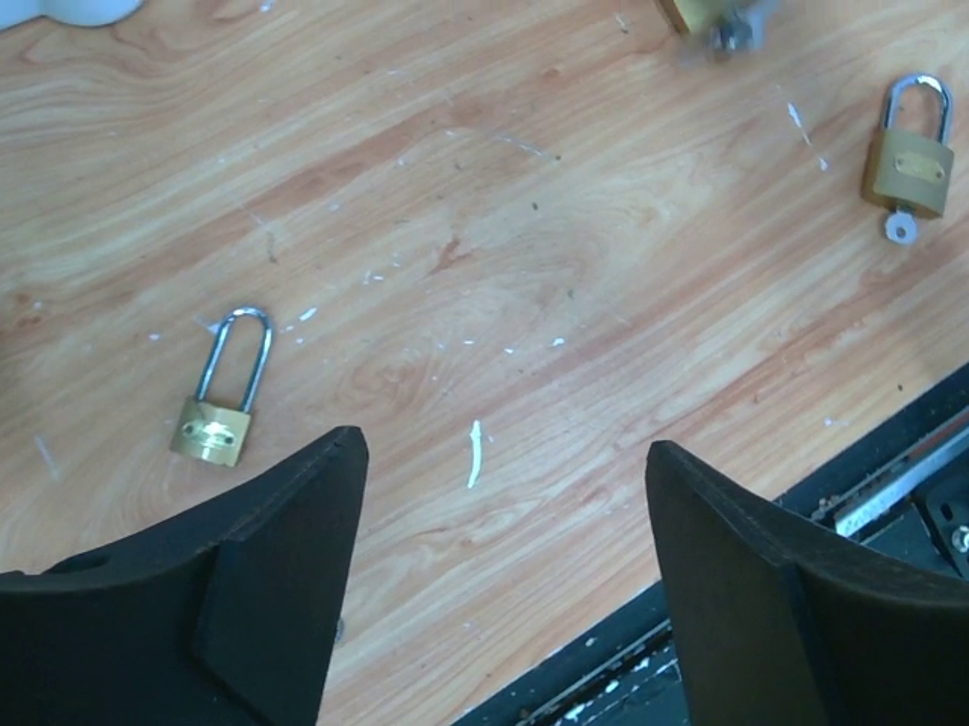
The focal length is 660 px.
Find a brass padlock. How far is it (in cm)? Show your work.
Position in the image: (212, 427)
Endpoints: (202, 459), (252, 307)
Span in the image = √((252 - 202)² + (459 - 307)²) = 160 px
Actual span ≈ 7.4 cm
Depth = focal length · actual span / span in the image = 660 · 7.4 / 160 = 30.5 cm
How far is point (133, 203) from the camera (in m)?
0.301
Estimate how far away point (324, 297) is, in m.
0.317
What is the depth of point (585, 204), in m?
0.344
